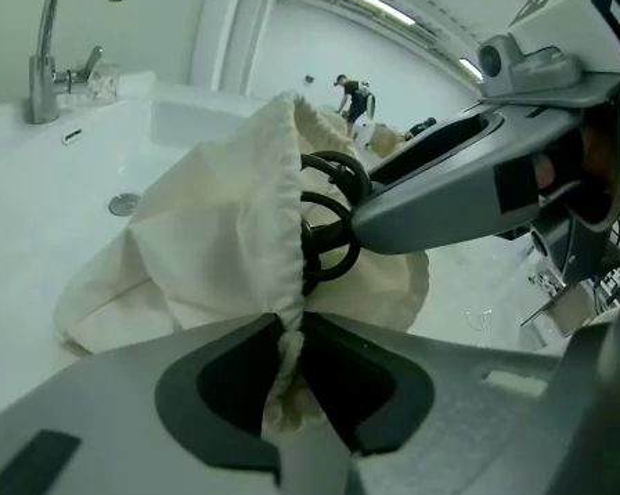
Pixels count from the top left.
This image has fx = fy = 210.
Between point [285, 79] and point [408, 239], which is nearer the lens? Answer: point [408, 239]
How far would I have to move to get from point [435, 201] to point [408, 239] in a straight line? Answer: 1.9 cm
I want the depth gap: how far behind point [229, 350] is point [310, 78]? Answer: 311.3 cm
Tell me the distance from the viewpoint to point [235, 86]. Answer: 180.6 cm
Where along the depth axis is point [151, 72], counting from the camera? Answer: 43.0 cm
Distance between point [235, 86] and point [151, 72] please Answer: 185.5 cm
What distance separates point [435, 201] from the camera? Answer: 6.7 cm
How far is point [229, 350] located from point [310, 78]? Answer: 449.6 cm
